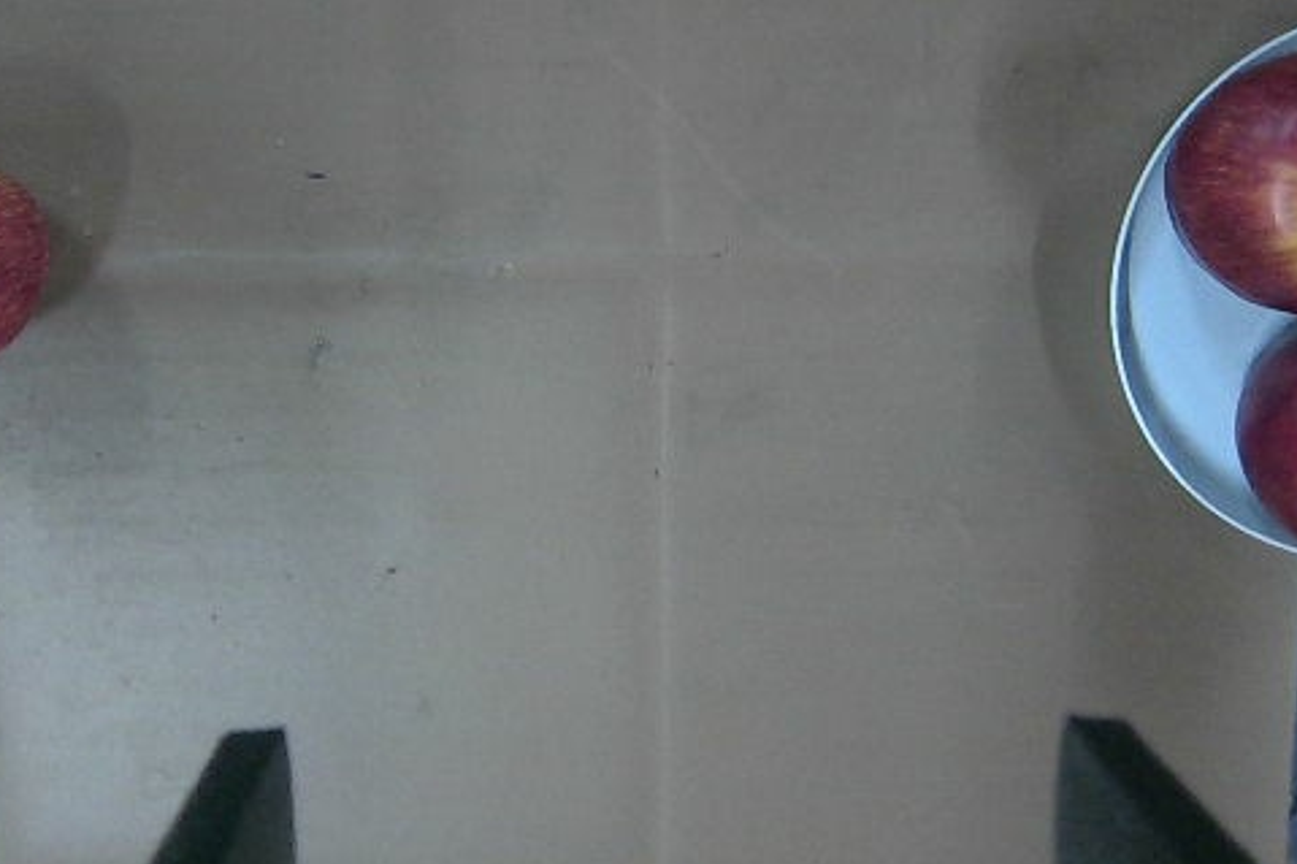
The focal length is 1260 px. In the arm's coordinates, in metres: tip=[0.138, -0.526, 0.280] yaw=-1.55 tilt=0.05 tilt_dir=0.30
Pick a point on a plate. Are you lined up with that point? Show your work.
Plate: at (1184, 339)
Where the gripper would land: (627, 426)
Error right in the image ≈ 0.186 m
Error up in the image ≈ 0.027 m
Image right, in the arm's axes = (cos(yaw), sin(yaw)) = (cos(-1.55), sin(-1.55)) = (0.021, -1.000)
Image up, in the arm's axes = (-sin(yaw), cos(yaw)) = (1.000, 0.021)
Move = error right · image right + error up · image up = 0.186 · (0.021, -1.000) + 0.027 · (1.000, 0.021) = (0.031, -0.185) m
New position = tip + move = (0.138, -0.526) + (0.031, -0.185) = (0.169, -0.711) m
Length of the move = √(0.031² + (-0.185)²) = 0.188 m
Lined up (within 0.02 m)? 0.188 ≥ 0.02, so no
